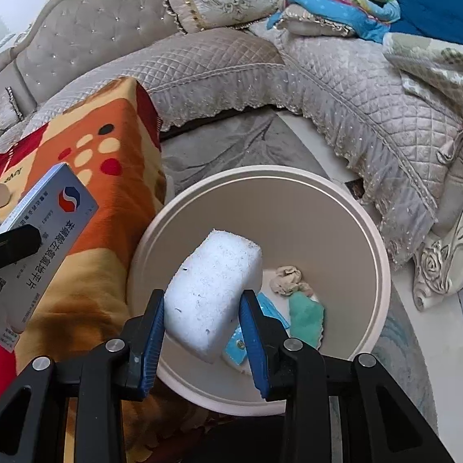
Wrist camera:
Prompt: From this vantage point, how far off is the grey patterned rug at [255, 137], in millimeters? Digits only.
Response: 973

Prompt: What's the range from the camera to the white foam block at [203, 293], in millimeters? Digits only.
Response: 109

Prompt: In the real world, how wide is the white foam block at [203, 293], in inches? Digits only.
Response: 1.3

